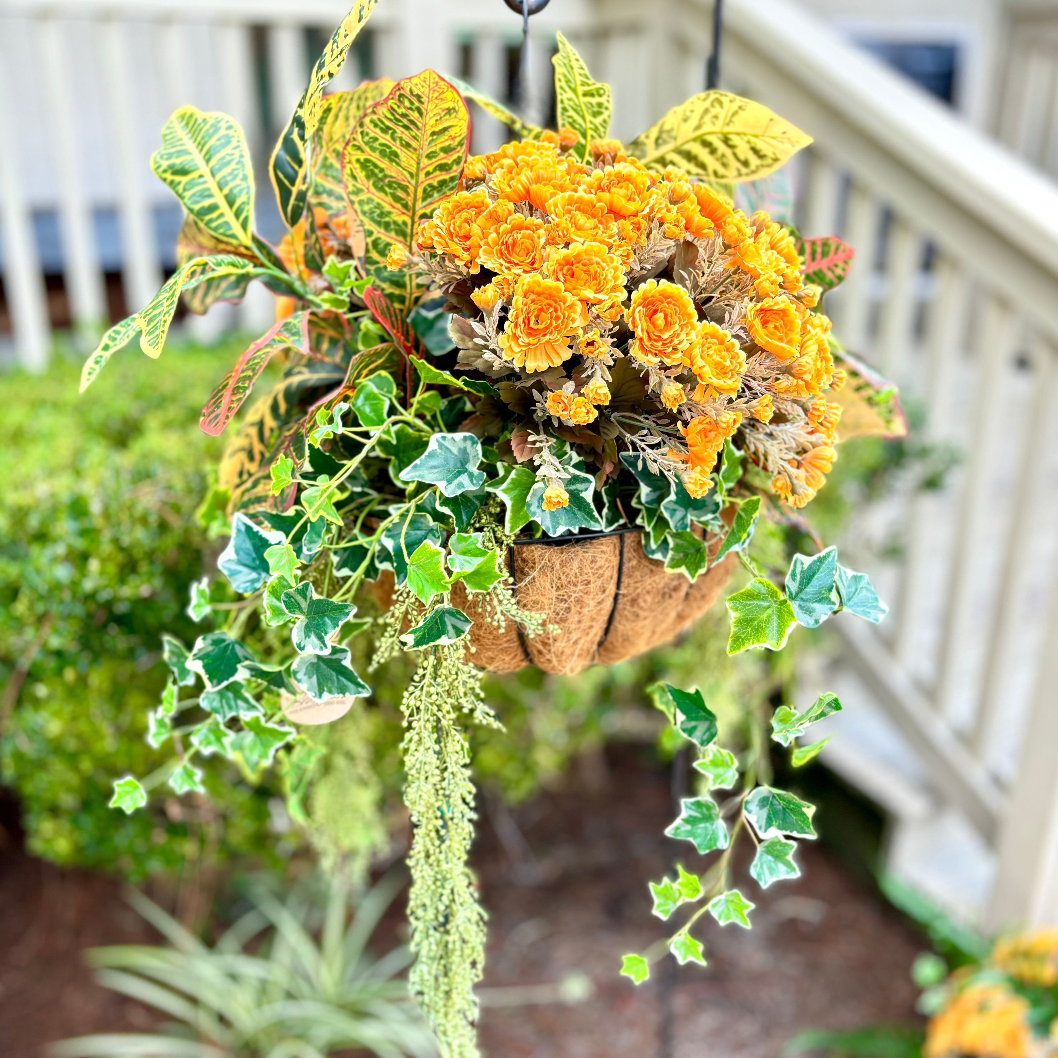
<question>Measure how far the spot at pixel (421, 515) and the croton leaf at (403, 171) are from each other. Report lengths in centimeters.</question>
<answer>25.4 cm</answer>
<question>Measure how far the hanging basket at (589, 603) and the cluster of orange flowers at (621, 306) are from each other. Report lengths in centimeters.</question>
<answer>24.4 cm</answer>
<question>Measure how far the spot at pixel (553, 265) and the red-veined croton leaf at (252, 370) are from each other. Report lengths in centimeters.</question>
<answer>24.9 cm</answer>
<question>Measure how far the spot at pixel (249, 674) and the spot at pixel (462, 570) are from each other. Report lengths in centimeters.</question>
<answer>22.3 cm</answer>
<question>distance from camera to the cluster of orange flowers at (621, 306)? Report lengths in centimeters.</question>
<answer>95.7 cm</answer>
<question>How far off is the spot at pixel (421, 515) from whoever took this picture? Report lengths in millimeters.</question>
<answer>1015 mm</answer>
